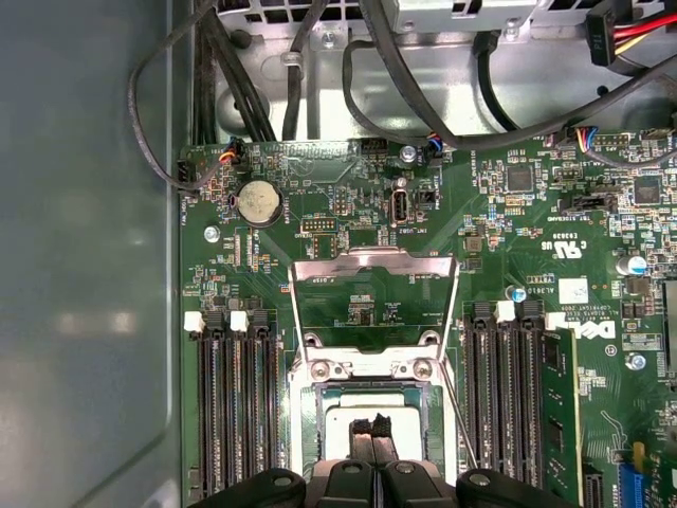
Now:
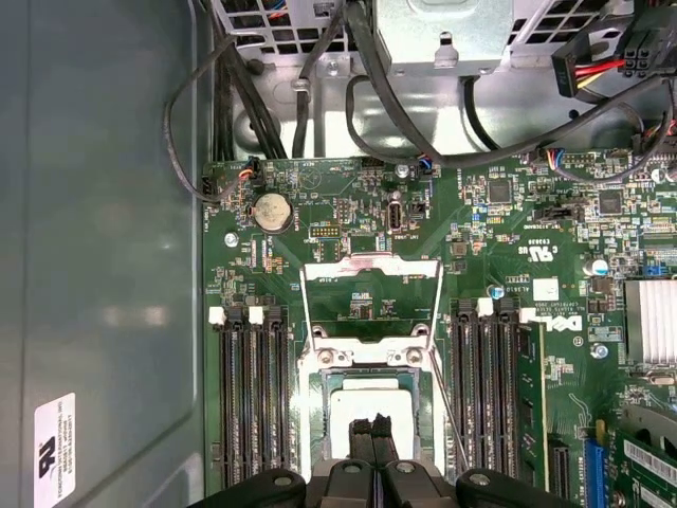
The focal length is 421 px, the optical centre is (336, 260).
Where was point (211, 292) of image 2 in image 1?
[188, 294]
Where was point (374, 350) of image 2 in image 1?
[376, 361]
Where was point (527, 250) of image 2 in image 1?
[551, 245]
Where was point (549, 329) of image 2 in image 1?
[578, 337]
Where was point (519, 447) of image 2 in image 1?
[545, 473]
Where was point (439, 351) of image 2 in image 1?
[451, 362]
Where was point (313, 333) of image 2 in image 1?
[305, 342]
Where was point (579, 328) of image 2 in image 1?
[611, 335]
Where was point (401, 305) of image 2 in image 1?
[407, 309]
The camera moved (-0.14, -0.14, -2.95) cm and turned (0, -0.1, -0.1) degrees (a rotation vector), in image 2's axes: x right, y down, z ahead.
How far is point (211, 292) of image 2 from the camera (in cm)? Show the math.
In image 1: (188, 294)
Lens distortion: small
Without the rotation = (188, 294) rotated by (0, 0.1, 0.1) degrees = (189, 294)
Parallax in x = 189 − 211 = -22 px
Pixels from centre = 189 − 336 = -147 px
Depth = (focal length × move right − pixels from centre × move ahead) / parallax = (421 × (-0.14) − (-147) × (-2.95)) / (-22) = (-58.94 − 433.65) / (-22) = -492.59 / (-22) = 22.4 cm
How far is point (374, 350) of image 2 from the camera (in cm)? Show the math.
In image 1: (376, 361)
Lens distortion: small
Without the rotation = (376, 361) rotated by (0, 0.1, 0.1) degrees = (377, 361)
Parallax in y = 361 − 350 = 11 px
Pixels from centre = 361 − 260 = 101 px
Depth = (focal length × move down − pixels from centre × move ahead) / parallax = (421 × (-0.14) − 101 × (-2.95)) / 11 = (-58.94 − (-297.95)) / 11 = 239.01 / 11 = 21.7 cm
